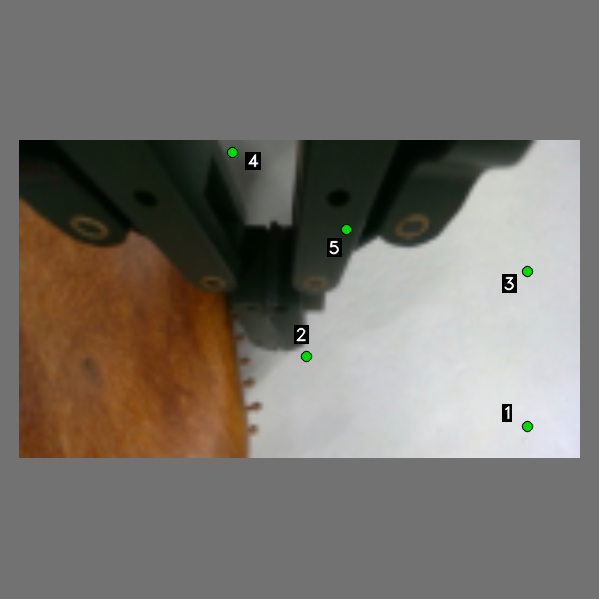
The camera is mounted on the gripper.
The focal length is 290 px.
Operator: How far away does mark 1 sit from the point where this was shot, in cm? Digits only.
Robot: 13.3
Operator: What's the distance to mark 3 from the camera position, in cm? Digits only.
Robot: 13.2
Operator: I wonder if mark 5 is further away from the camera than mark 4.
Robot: No
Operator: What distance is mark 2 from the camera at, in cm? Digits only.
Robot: 12.7
